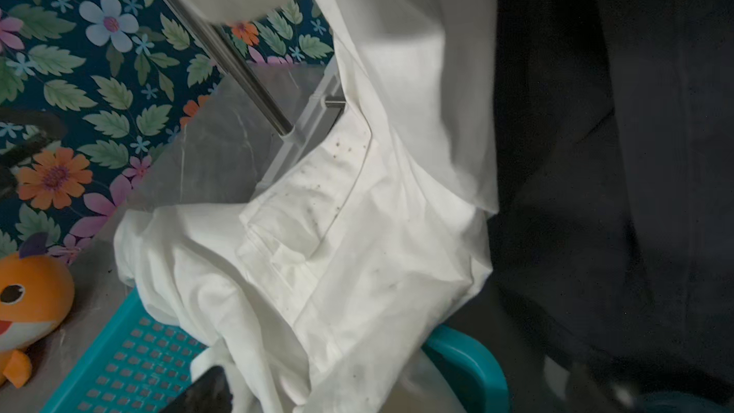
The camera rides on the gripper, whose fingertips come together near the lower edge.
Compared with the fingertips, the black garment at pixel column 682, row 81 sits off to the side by 9.8 cm to the right.
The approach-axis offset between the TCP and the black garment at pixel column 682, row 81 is 5.9 cm.
